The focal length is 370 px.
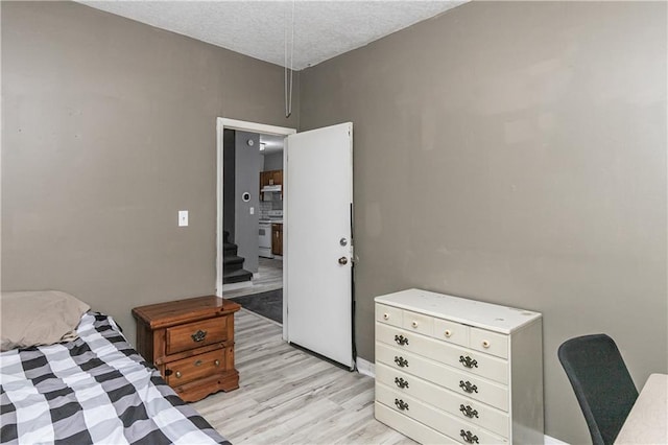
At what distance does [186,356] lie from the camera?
262 centimetres

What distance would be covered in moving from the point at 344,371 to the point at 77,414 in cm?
222

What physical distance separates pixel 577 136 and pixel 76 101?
3.18 meters

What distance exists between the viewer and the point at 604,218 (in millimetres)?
1957

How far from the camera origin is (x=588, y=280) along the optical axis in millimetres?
2014

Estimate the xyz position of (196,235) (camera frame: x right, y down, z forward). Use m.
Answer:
(-1.17, 0.11, 3.15)

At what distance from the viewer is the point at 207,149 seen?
3199 millimetres

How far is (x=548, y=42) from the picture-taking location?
214cm

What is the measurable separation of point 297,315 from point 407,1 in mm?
2823

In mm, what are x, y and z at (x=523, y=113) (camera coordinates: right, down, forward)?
(1150, -662, 2248)

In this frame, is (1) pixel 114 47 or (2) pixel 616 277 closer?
(2) pixel 616 277

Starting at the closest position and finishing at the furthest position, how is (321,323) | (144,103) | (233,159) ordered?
(144,103), (321,323), (233,159)

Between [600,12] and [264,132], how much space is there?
268 centimetres

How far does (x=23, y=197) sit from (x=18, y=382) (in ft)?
4.34

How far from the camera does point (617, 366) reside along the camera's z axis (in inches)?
53.7

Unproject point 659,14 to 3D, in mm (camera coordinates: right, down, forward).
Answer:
(1578, -1011, 1798)

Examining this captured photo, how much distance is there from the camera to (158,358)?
8.21 ft

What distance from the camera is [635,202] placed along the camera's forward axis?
1867mm

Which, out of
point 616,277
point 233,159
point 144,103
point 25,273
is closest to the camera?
point 616,277

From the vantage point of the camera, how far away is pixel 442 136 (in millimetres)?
2662

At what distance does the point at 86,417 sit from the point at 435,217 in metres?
2.26

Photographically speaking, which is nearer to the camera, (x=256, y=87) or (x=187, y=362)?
(x=187, y=362)
